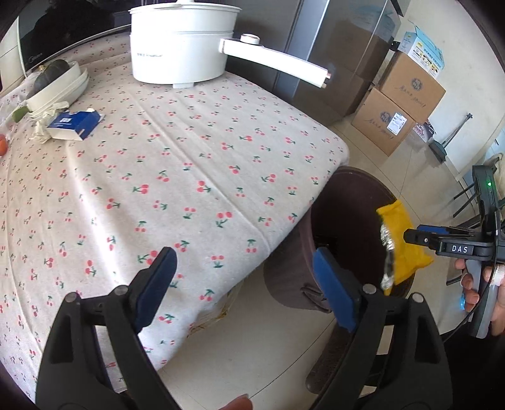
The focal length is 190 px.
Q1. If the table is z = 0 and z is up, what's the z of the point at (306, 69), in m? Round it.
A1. 0.09 m

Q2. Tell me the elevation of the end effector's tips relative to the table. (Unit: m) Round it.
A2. 0.03 m

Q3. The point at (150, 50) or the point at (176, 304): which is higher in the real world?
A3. the point at (150, 50)

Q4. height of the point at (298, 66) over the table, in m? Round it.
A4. 0.09 m

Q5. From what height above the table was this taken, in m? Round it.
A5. 0.16 m

